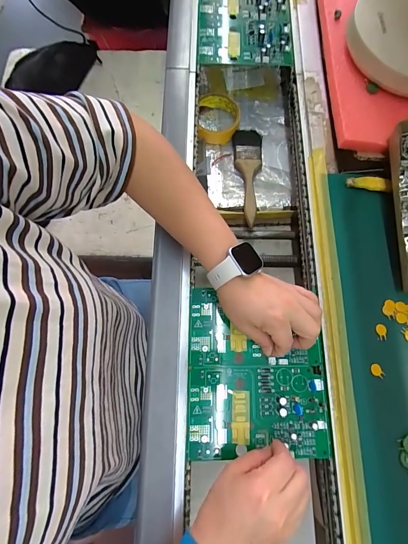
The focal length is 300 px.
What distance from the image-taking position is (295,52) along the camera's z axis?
48.9 centimetres

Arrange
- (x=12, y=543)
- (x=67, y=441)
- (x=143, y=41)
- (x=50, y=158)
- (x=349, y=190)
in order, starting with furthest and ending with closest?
(x=143, y=41)
(x=349, y=190)
(x=50, y=158)
(x=67, y=441)
(x=12, y=543)

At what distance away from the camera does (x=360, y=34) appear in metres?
0.413

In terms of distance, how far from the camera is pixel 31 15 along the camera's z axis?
1377 mm

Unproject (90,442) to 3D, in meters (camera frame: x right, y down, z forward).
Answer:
(-0.091, 0.139, 0.257)

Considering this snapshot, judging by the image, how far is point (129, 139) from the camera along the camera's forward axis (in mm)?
310

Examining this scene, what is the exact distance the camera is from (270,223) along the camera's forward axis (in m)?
0.511

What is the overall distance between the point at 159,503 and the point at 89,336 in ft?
0.646

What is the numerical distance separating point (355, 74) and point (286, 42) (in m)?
0.139

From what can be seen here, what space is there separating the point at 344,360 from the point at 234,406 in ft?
0.453

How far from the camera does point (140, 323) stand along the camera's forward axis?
0.429 metres

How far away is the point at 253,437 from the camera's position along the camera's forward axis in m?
0.340

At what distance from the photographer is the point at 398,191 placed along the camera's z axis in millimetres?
369

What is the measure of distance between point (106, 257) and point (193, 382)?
38.4cm

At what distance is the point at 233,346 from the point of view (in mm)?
370

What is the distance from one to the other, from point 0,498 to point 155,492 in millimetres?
176

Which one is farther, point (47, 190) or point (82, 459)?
point (47, 190)

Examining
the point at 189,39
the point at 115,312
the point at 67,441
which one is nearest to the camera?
the point at 67,441

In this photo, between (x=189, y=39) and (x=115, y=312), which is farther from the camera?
(x=189, y=39)

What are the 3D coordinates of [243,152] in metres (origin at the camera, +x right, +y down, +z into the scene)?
(0.070, -0.207, 0.516)

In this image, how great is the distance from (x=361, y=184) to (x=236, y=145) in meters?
0.220

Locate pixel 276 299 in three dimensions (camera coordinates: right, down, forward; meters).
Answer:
(0.076, 0.029, 0.312)

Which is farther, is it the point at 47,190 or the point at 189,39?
the point at 189,39
